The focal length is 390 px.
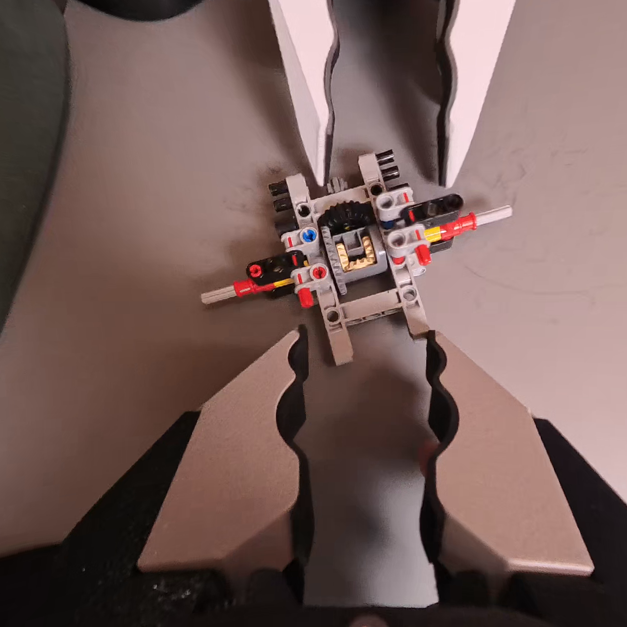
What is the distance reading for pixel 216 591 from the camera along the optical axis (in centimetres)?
5.8

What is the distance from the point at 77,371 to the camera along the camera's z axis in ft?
0.668

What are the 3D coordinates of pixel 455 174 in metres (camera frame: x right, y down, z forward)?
(0.064, -0.059, 0.171)

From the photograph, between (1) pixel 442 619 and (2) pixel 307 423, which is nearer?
(1) pixel 442 619

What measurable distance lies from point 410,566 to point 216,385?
0.113 m

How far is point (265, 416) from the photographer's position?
0.301 feet

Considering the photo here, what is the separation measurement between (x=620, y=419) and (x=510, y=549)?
0.384 ft

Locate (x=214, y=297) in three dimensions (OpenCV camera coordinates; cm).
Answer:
(-4.1, -0.5, 18.2)

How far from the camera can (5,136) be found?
238 millimetres

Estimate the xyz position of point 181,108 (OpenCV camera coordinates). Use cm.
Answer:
(-6.6, -10.7, 24.1)

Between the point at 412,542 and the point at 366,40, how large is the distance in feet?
0.810

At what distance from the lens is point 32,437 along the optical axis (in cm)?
19.8

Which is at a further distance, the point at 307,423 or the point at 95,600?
the point at 307,423

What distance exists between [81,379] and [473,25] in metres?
0.221

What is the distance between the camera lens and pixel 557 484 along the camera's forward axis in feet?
0.212

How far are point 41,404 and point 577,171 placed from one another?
0.891 feet

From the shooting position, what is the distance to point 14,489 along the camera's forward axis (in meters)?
0.191

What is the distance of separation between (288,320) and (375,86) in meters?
0.129

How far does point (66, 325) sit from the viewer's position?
21.4cm

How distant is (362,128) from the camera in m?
0.207
